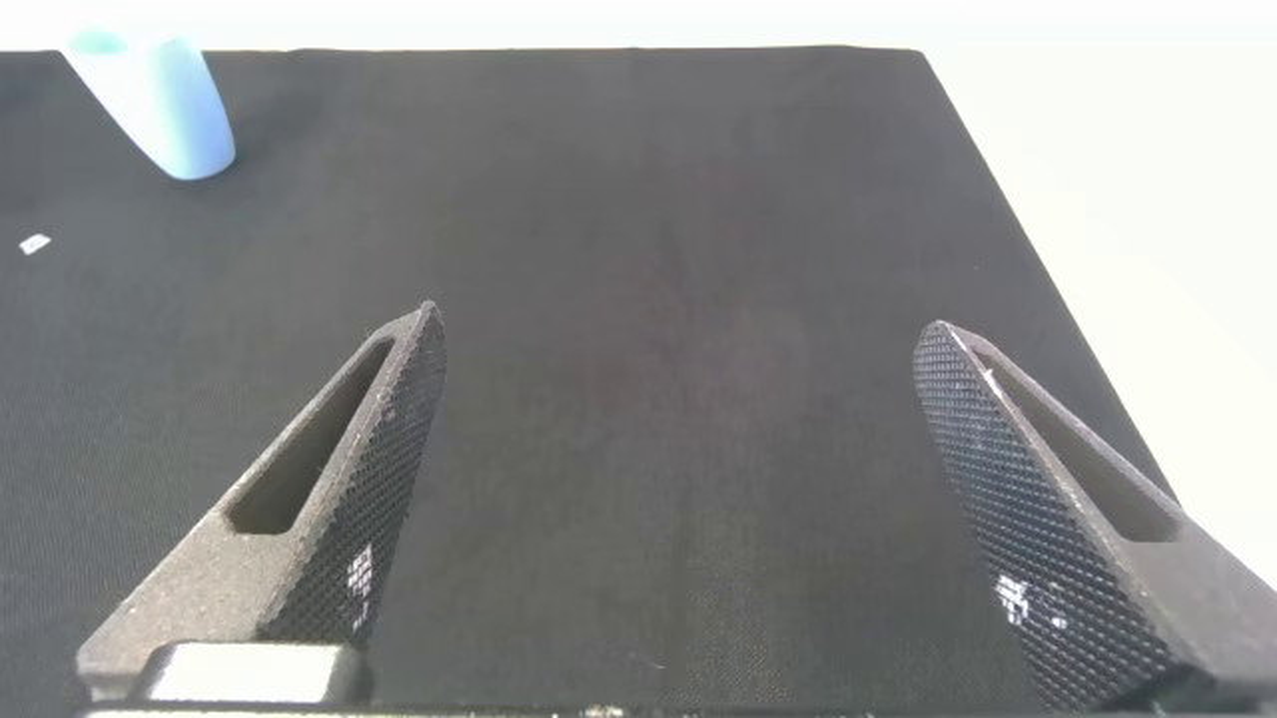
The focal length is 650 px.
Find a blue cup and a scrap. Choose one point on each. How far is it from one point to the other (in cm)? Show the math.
Blue cup: pixel (154, 100), depth: about 43.8 cm
Scrap: pixel (32, 244), depth: about 44.7 cm
Offset in the image plane: about 13.3 cm
Depth offset = 44.7 - 43.8 = 0.9 cm
Straight-line distance = sqrt(offset in the image plane^2 + depth offset^2) = sqrt(13.3^2 + 0.9^2) = 13.3 cm
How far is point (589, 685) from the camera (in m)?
0.256
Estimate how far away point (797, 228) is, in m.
0.449
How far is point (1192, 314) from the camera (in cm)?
39.0
